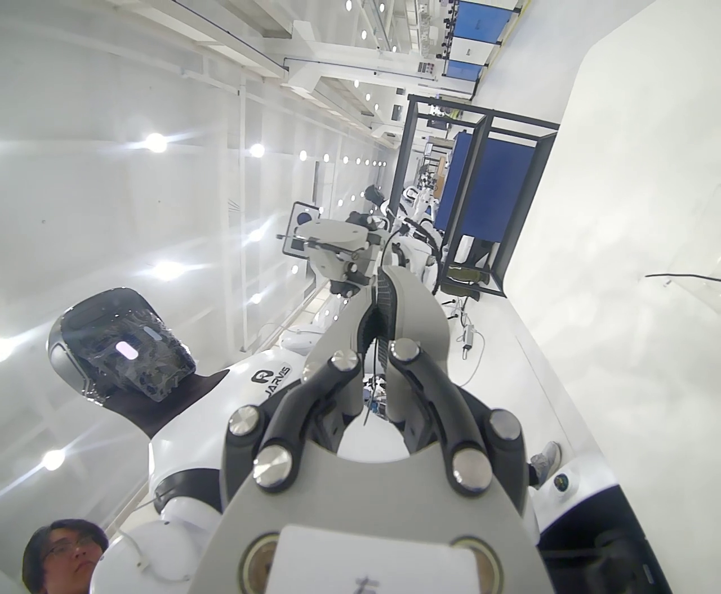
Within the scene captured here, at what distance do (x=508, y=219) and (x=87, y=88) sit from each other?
3987mm

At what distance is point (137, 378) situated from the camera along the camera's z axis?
431 millimetres

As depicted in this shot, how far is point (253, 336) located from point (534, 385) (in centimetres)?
523.2

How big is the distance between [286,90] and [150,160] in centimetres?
306.7

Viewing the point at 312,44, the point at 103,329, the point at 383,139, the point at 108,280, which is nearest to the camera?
the point at 103,329

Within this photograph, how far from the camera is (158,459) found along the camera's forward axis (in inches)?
15.43

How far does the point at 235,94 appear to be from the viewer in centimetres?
388.7

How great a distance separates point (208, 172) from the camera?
3.84 m

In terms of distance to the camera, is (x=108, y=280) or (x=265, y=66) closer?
(x=108, y=280)

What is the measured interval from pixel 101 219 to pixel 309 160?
419.1cm

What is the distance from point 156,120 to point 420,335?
433.3 cm

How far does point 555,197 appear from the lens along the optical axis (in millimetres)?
577

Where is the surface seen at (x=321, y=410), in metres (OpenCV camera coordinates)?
(-0.011, 0.035, 0.076)

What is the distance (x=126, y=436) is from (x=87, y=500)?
0.91 metres

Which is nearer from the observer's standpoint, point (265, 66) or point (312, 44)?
point (265, 66)

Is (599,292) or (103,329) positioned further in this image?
(103,329)

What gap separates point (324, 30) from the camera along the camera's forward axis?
4.70 metres

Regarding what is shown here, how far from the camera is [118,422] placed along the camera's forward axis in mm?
3483

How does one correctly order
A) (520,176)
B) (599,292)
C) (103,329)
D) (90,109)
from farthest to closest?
(90,109), (520,176), (103,329), (599,292)

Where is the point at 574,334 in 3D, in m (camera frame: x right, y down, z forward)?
(0.339, 0.074, 0.413)

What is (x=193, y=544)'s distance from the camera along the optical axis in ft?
1.00

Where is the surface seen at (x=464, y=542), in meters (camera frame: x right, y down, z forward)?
(0.020, 0.048, 0.048)

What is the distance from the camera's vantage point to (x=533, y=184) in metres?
1.33
